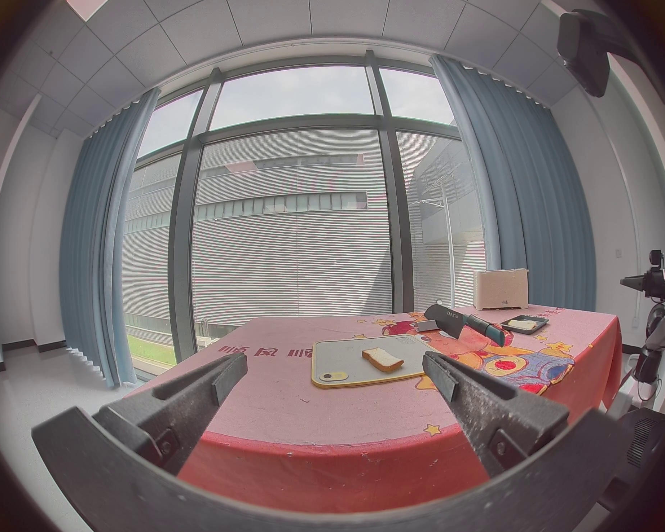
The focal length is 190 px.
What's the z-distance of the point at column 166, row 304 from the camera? Around 104.3 cm.
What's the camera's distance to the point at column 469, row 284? 104.6 cm or so.
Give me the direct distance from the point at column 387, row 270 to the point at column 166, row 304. ~151.4 cm
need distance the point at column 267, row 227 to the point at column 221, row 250 Approximately 33.4 cm.
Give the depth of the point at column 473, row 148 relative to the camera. I'd estimate 95.2 cm.
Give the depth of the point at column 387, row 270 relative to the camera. Roughly 106.8 cm.
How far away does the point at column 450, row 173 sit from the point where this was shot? Looks like 108.1 cm.
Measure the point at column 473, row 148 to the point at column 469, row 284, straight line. About 91.1 cm.
